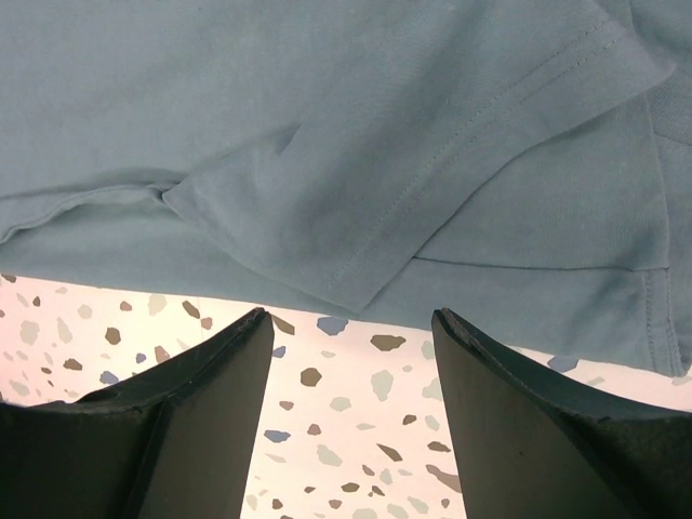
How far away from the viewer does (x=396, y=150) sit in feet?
0.611

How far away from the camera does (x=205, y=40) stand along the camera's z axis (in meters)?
0.194

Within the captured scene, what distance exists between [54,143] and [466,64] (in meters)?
0.227

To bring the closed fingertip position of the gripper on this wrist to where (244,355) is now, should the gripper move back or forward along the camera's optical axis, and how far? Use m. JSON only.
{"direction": "back", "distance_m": 0.036}

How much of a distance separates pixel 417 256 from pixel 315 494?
0.650 feet

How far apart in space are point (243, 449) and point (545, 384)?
78mm

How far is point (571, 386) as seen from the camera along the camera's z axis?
3.18 inches

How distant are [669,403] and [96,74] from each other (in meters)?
0.330

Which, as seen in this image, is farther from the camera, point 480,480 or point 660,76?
point 660,76

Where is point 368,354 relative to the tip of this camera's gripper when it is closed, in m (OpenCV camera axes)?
(0.009, 0.032, 0.091)

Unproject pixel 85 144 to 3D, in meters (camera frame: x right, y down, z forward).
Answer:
(-0.149, -0.068, 0.234)

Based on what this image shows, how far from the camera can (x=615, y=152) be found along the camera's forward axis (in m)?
0.170

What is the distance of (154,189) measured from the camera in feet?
0.746

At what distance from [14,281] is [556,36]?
0.360m

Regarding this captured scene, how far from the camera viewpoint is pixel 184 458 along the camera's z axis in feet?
0.244

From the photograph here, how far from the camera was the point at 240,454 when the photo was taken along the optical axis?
0.110 meters

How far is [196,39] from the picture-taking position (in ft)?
0.640

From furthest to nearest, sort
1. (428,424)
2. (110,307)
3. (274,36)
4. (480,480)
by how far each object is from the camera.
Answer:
1. (110,307)
2. (428,424)
3. (274,36)
4. (480,480)

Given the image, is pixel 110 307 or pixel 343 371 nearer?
pixel 343 371

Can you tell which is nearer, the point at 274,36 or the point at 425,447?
the point at 274,36

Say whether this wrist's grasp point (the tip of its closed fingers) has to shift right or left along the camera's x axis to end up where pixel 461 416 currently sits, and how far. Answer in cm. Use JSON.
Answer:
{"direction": "right", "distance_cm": 3.0}

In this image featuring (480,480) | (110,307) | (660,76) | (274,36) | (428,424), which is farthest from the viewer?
(110,307)

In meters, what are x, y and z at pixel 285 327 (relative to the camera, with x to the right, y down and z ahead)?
(-0.040, 0.035, 0.248)

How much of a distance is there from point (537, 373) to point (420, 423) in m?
0.176

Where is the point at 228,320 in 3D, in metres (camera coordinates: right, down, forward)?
(-0.077, 0.033, 0.258)

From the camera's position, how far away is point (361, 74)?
7.03 inches

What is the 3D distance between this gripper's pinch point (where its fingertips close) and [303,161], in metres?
0.070
